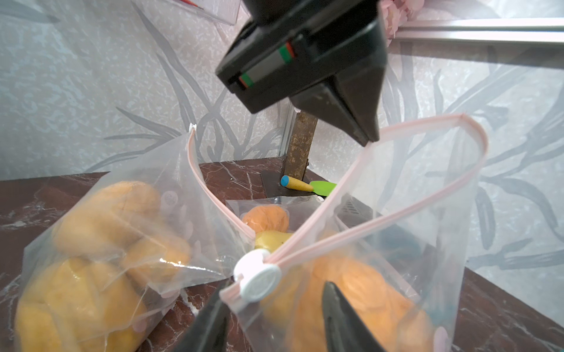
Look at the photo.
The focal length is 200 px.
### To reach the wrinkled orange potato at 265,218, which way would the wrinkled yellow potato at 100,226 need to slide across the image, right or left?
right

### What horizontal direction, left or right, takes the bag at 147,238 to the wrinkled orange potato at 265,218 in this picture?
right

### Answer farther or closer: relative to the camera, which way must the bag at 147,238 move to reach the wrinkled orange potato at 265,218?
farther

